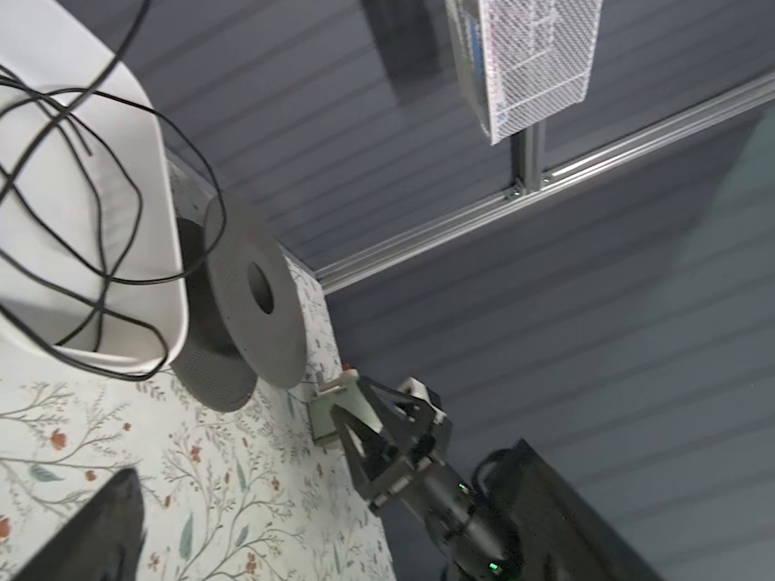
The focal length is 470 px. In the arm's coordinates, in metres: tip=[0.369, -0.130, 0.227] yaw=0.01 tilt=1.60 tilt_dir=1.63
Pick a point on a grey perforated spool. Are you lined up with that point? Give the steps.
Grey perforated spool: pixel (284, 340)
Going straight down, the gripper lands: below the picture
Offset right in the picture ≈ 0.171 m
Offset up in the picture ≈ 0.342 m
Picture right, in the arm's axes = (cos(yaw), sin(yaw)) = (cos(0.01), sin(0.01)) = (1.000, 0.010)
Picture up, in the arm's axes = (-sin(yaw), cos(yaw)) = (-0.010, 1.000)
Move = offset right · picture right + offset up · picture up = 0.171 · (1.000, 0.010) + 0.342 · (-0.010, 1.000) = (0.168, 0.344) m
New position = tip + move = (0.369, -0.130) + (0.168, 0.344) = (0.537, 0.214) m
Length of the move = √(0.168² + 0.344²) = 0.383 m
Lined up (within 0.02 m)? 0.383 ≥ 0.02, so no
